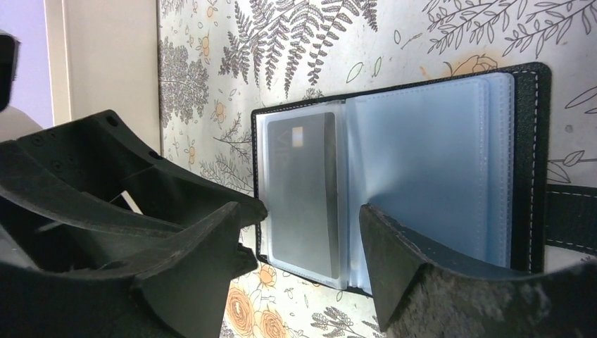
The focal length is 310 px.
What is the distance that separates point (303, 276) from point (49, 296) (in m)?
0.147

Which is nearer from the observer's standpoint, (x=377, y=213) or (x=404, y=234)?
(x=404, y=234)

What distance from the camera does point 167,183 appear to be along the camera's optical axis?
0.187m

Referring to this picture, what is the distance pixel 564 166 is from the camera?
101mm

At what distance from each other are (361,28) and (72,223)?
157 millimetres

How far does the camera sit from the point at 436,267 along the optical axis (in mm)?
71

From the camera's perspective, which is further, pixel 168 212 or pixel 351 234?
pixel 168 212

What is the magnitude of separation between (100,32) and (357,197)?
28.4 centimetres

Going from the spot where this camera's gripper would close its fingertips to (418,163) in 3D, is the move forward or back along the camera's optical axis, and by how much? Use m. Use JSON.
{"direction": "back", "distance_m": 0.025}

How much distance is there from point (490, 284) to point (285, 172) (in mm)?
139

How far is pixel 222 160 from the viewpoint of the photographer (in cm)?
24.8

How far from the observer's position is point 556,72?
10.1 cm

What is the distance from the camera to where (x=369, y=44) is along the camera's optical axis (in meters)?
0.148

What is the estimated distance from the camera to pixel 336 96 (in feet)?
0.539

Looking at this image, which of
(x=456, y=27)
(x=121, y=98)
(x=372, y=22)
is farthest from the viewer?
(x=121, y=98)

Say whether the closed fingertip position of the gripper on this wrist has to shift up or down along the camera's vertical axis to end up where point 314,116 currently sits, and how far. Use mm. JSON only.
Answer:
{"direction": "up", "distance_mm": 48}

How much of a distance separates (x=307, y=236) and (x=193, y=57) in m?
0.195

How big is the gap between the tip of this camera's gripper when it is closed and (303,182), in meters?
0.025

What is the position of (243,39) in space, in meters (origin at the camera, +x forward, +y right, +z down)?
(0.217, -0.042, -0.096)

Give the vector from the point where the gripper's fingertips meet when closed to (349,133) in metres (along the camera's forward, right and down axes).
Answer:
(0.000, 0.024, -0.037)

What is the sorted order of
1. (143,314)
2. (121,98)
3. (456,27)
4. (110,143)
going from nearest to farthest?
(143,314) < (456,27) < (110,143) < (121,98)

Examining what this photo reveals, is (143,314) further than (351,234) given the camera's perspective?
No

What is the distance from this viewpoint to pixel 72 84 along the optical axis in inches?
10.38

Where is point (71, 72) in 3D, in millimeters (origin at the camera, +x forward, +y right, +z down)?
(262, -200, -87)

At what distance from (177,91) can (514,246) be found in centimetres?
29.3

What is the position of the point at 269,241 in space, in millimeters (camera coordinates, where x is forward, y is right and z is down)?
(196, -20, 45)

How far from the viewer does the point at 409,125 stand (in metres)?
0.127
